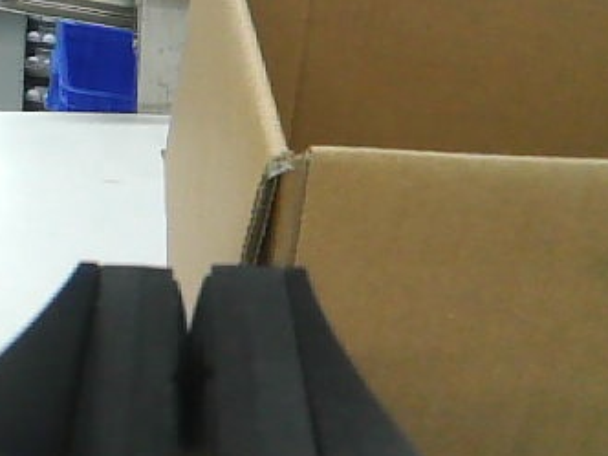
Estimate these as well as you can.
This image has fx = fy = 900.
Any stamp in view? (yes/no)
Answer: No
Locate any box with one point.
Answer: (486,286)
